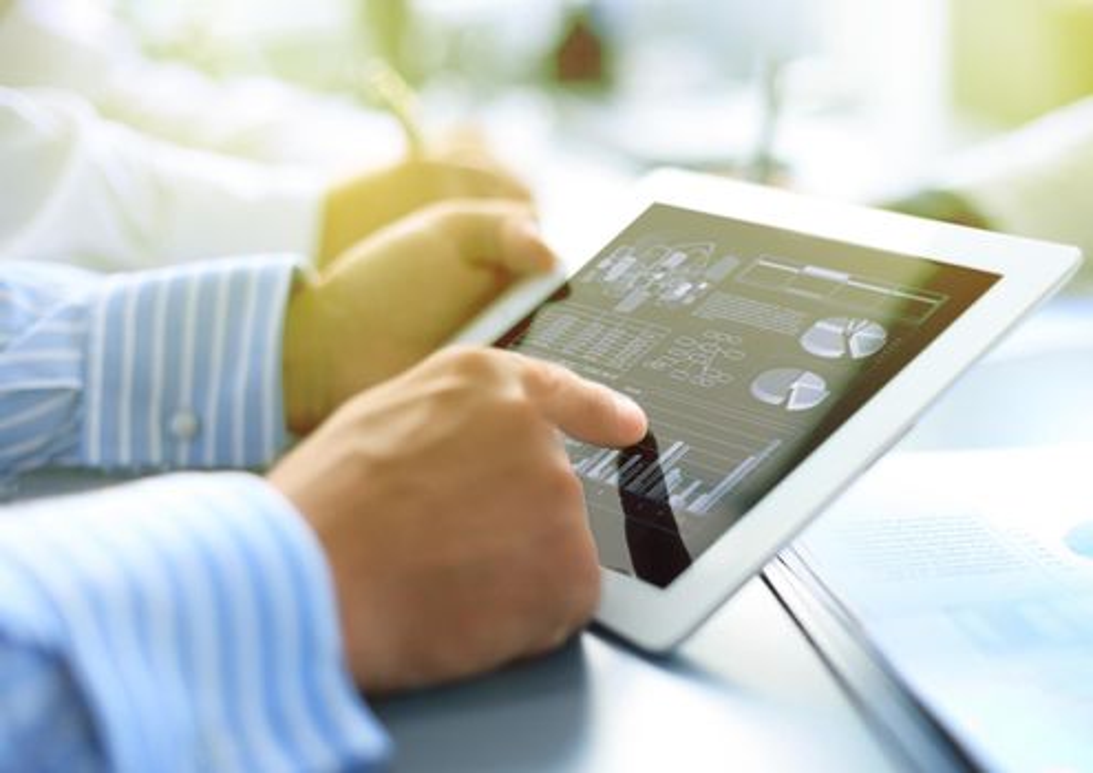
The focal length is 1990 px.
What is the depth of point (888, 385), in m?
0.691
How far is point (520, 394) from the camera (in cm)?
66.9
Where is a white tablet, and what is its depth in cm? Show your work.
Position in the image: (754, 367)
Edges: (586, 486), (974, 230)
Span in pixels = sqrt((974 - 586)**2 + (486 - 230)**2) = 465 px
Actual span ~ 17.0 cm
Depth = focal length * actual span / span in pixels = 1990 * 17.0 / 465 = 72.8 cm
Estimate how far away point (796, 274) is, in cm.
76.7
